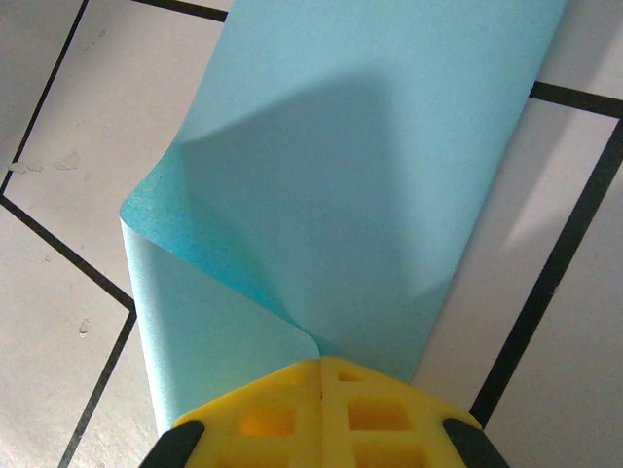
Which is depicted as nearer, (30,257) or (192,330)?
(192,330)

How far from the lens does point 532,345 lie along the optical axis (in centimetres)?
7.9

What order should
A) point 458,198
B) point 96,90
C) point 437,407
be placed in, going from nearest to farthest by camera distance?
point 437,407 → point 458,198 → point 96,90

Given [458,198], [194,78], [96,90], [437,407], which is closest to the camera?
[437,407]

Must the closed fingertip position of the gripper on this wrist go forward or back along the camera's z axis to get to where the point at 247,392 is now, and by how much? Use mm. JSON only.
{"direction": "back", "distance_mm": 19}

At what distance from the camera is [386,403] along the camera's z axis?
2.75 inches

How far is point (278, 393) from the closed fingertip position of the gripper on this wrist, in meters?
0.022

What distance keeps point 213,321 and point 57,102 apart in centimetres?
12.7

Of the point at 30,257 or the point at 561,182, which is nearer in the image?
the point at 561,182

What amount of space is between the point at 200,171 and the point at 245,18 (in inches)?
2.08

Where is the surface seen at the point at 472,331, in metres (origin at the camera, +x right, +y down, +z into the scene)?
(0.036, 0.020, 0.085)

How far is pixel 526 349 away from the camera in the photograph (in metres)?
0.080

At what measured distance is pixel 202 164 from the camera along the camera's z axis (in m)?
0.122

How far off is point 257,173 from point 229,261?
27mm

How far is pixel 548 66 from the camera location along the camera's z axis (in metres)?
0.086

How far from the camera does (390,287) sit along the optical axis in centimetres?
9.3

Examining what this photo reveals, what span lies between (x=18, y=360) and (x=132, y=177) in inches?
3.33

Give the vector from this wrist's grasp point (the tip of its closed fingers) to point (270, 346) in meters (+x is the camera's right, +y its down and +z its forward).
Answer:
(-0.013, -0.007, 0.005)

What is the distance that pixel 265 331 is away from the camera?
10.0cm

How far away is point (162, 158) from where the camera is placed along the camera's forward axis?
5.12 inches

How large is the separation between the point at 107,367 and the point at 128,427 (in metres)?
0.021

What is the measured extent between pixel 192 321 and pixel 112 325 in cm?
4.2

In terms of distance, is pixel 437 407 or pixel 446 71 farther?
pixel 446 71

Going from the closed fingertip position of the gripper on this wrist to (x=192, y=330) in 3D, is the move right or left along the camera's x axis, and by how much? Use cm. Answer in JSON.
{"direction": "left", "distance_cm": 3.5}

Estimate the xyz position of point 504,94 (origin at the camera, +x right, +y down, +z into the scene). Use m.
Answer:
(0.045, -0.034, 0.089)

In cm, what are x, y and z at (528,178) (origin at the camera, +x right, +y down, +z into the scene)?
(4.8, -1.3, 8.5)

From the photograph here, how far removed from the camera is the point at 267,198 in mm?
110
